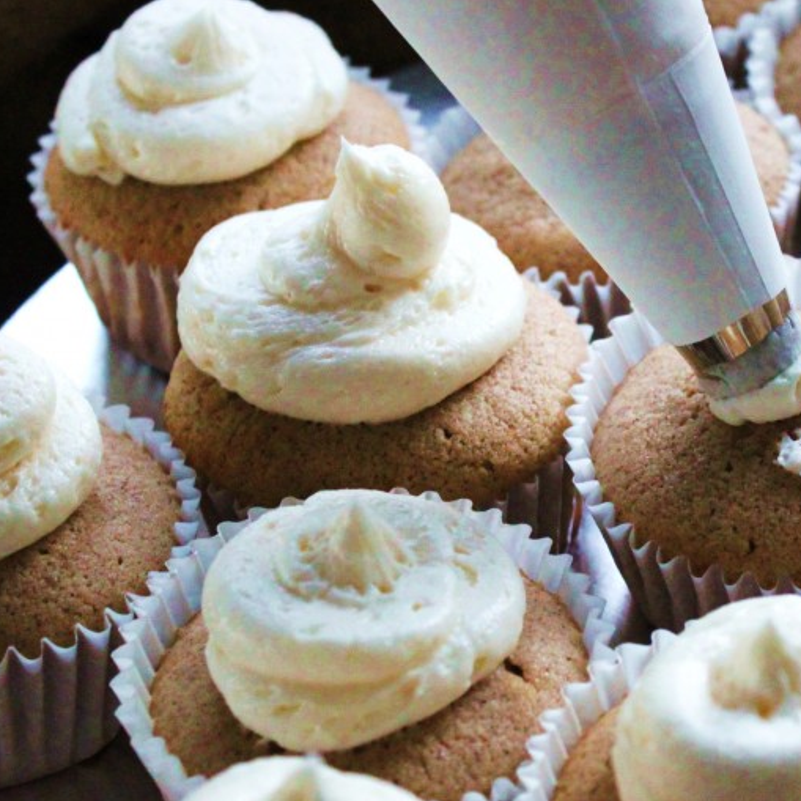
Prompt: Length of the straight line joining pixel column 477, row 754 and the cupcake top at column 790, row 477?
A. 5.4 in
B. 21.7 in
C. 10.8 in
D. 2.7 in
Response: D

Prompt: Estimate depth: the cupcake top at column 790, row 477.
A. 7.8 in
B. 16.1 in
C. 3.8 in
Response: B

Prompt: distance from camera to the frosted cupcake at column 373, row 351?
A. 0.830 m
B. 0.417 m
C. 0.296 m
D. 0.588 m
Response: B

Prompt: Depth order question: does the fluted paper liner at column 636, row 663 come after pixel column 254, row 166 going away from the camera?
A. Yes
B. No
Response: B

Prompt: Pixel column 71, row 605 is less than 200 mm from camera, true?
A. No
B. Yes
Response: A

